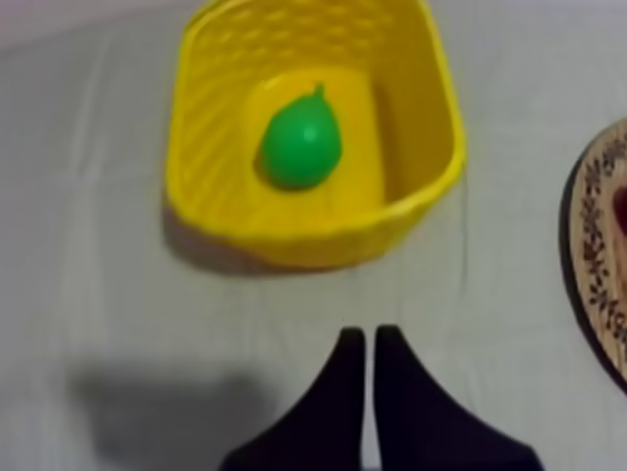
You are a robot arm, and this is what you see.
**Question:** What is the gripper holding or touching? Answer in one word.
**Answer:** Nothing

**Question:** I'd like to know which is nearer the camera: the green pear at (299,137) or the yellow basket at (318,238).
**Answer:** Depth-wise, of the green pear at (299,137) and the yellow basket at (318,238), the nearer is the yellow basket.

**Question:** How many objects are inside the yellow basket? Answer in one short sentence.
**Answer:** There is one object inside the yellow basket.

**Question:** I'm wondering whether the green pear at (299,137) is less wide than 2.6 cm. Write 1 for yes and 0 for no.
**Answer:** 0

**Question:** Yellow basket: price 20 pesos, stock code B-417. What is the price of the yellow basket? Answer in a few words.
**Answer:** 20 pesos

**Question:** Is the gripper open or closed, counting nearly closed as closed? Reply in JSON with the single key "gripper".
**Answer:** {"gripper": "closed"}

